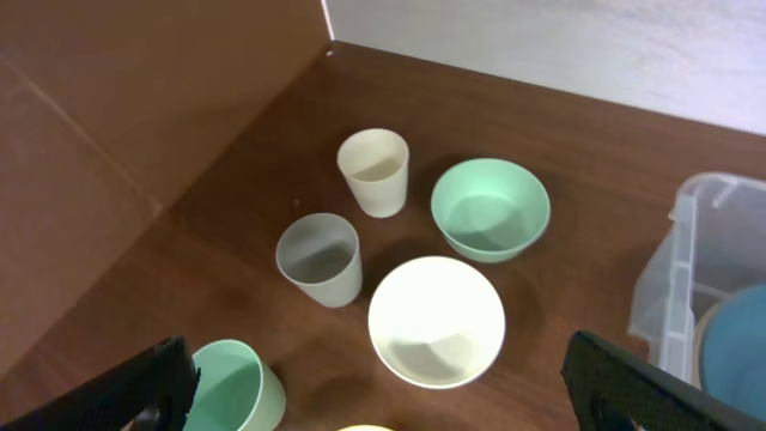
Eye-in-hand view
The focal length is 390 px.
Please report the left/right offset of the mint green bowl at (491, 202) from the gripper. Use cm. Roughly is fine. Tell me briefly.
Estimate: 12 centimetres right.
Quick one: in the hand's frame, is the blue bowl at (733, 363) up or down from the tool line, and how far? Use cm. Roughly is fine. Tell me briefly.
It's 17 centimetres down in the gripper's frame.
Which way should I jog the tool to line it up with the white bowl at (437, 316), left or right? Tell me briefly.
That's right.
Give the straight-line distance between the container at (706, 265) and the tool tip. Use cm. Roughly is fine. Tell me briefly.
I'd put it at 40 centimetres.
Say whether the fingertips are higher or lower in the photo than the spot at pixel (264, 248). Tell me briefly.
The fingertips are lower in the photo.
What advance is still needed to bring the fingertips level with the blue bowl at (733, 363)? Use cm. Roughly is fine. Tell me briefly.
15 centimetres along the approach axis.
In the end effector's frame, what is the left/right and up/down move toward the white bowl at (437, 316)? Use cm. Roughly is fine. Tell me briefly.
You'd move 5 centimetres right and 19 centimetres down.
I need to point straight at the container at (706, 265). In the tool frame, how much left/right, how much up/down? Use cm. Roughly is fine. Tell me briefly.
Move the gripper 30 centimetres right and 12 centimetres down.
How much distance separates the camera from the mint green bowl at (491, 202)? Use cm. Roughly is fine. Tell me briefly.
45 centimetres.
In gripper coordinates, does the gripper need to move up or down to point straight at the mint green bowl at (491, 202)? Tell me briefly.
Shift down.
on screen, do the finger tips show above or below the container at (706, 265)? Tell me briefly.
The finger tips appear below the container at (706, 265) in the picture.
